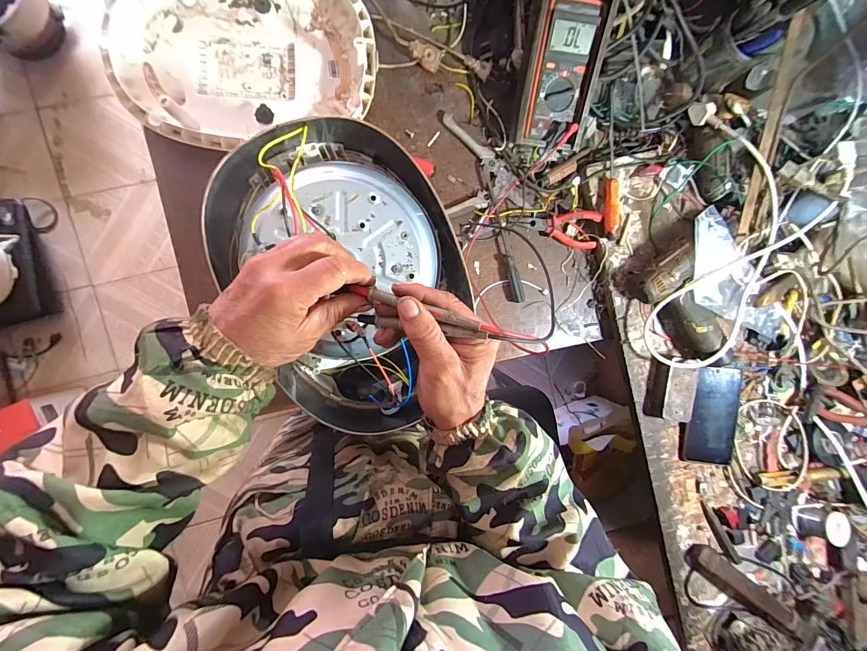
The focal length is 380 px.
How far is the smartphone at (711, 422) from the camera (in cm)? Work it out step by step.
Edge pixels: (719, 367), (706, 463)
Real size across the line of sight: about 16.3 cm
Size in the image = sqrt((719 - 706)^2 + (463 - 367)^2) = 97 px
Distance from the camera = focal length * real size / size in the image = 380 * 16.3 / 97 = 63.9 cm
